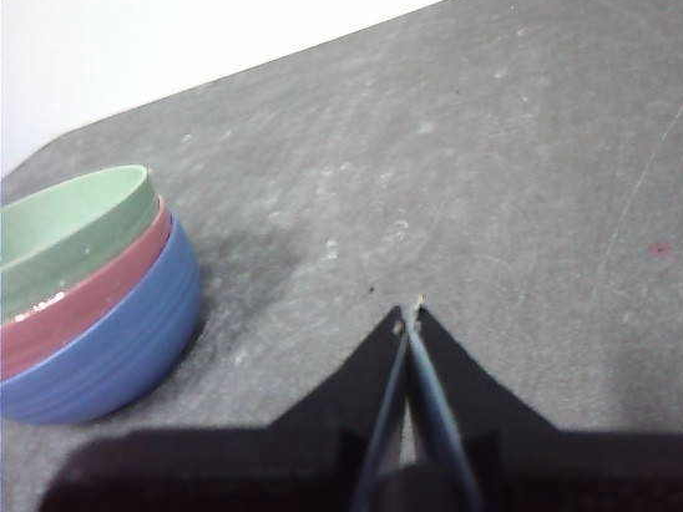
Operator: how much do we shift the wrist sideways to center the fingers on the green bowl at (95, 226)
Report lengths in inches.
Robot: left by 6 inches
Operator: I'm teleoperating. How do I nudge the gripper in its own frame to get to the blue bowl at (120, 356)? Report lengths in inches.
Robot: left by 6 inches, down by 4 inches, forward by 5 inches
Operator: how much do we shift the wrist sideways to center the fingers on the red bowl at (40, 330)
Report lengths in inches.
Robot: left by 7 inches
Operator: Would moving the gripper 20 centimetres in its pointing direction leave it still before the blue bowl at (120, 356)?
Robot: nope
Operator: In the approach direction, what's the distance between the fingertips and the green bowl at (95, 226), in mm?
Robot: about 139 millimetres
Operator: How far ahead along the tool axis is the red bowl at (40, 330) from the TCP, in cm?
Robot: about 11 centimetres
